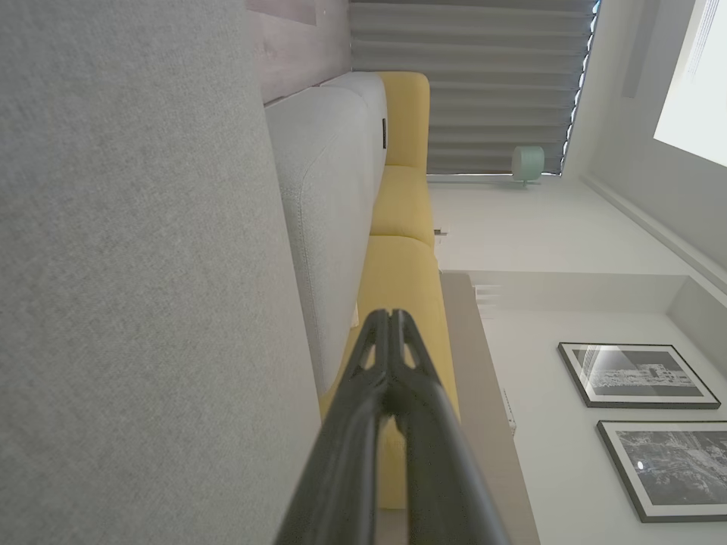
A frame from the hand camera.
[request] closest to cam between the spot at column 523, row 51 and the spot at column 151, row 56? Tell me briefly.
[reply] the spot at column 151, row 56
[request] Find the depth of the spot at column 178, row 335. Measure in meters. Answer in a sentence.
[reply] I'd say 0.20 m.
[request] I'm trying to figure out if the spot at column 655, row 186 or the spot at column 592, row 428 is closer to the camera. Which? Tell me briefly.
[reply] The spot at column 592, row 428, it seems.
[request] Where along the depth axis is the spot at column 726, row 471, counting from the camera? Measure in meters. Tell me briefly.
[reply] Somewhere near 1.25 m.
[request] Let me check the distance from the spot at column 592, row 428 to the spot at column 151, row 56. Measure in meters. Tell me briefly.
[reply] About 1.84 m, straight-line.
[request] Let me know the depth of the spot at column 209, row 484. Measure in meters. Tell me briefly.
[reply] Somewhere near 0.23 m.
